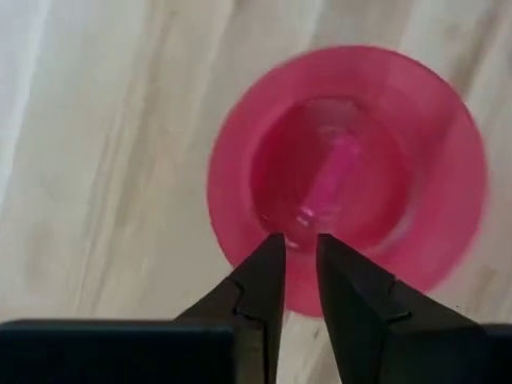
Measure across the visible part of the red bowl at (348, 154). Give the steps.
Real size: about 15.2 cm
Edge pixels: (209, 208), (481, 145)
Size in the image = sqrt((481 - 209)^2 + (208 - 145)^2) = 279 px
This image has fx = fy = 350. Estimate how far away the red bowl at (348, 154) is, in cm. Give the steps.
Depth = focal length * real size / size in the image = 350 * 15.2 / 279 = 19.1 cm
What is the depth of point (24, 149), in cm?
19.1
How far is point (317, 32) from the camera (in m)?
0.178
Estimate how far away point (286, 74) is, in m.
0.181
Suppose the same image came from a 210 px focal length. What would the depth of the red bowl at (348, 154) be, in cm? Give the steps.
Depth = focal length * real size / size in the image = 210 * 15.2 / 279 = 11.4 cm
